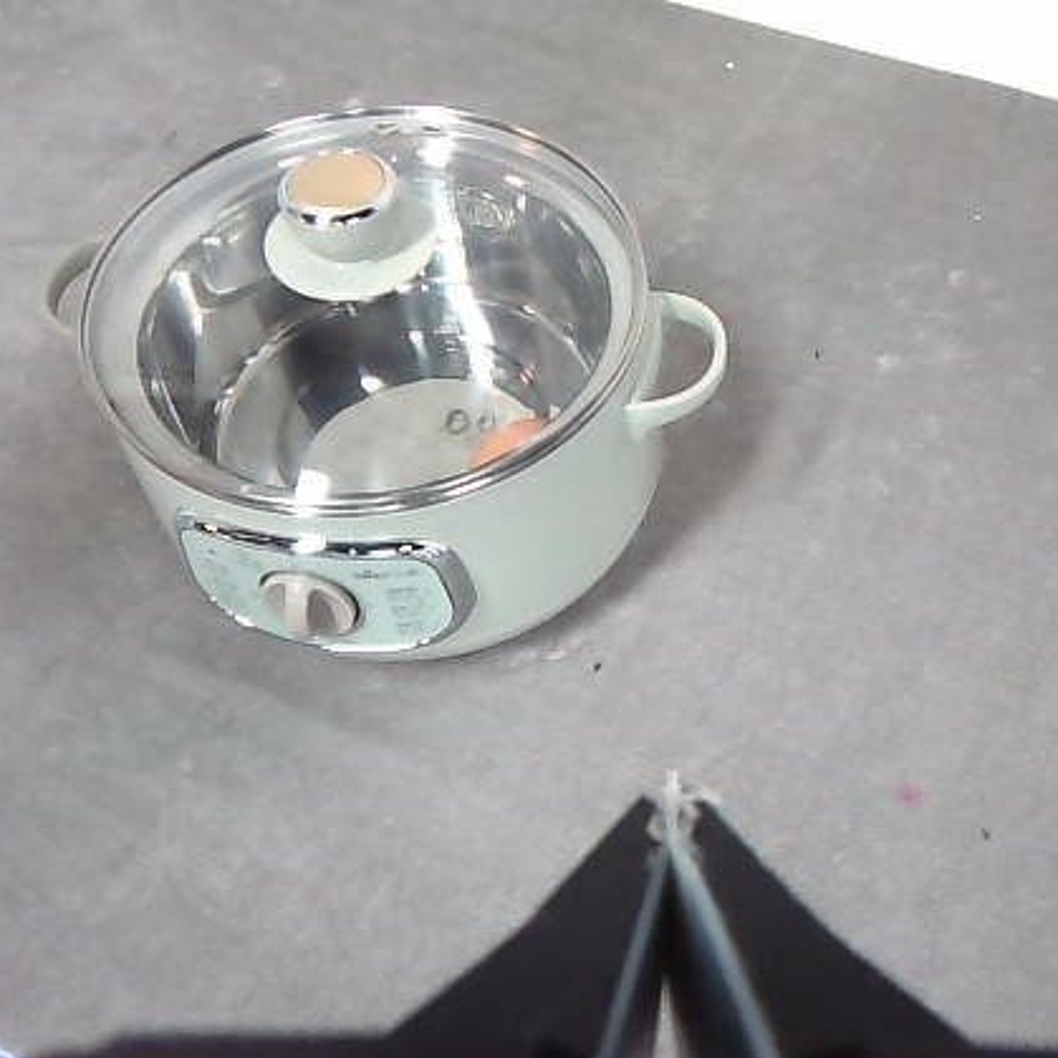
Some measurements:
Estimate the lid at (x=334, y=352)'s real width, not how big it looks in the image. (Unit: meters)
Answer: 0.237 meters
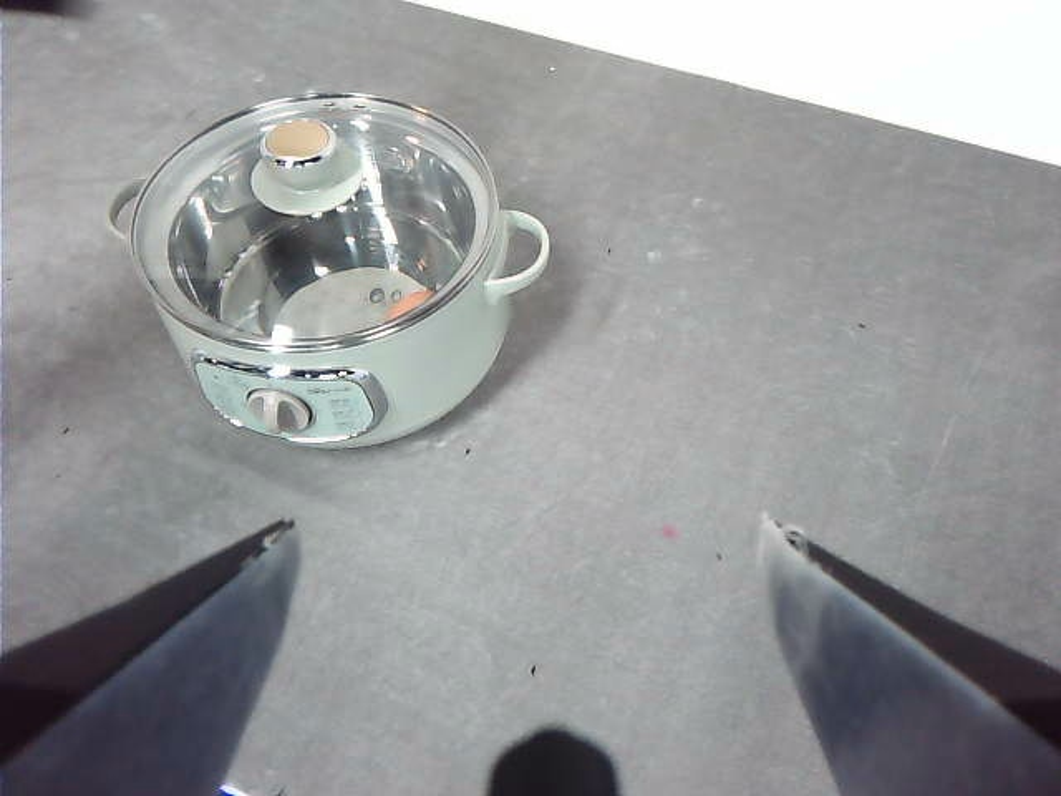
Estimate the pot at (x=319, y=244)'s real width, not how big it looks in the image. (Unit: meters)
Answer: 0.239 meters
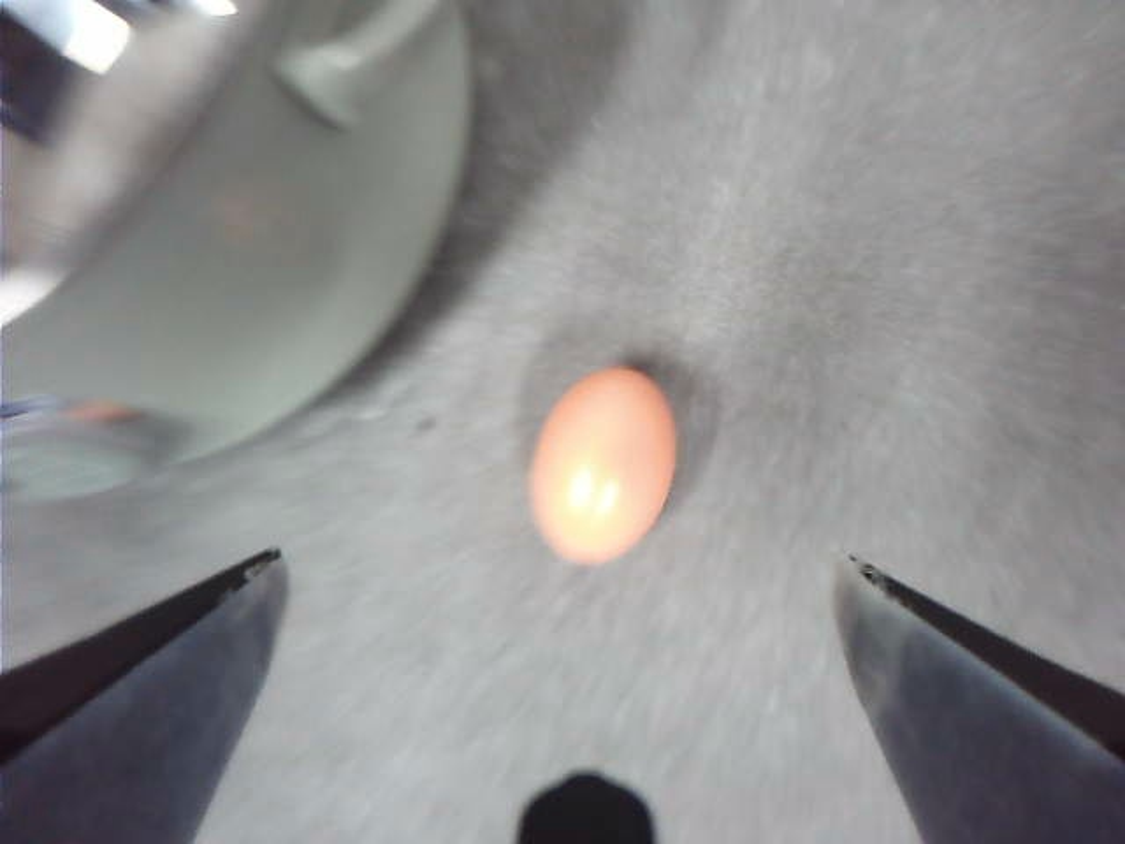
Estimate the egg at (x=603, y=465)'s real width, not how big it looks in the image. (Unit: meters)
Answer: 0.042 meters
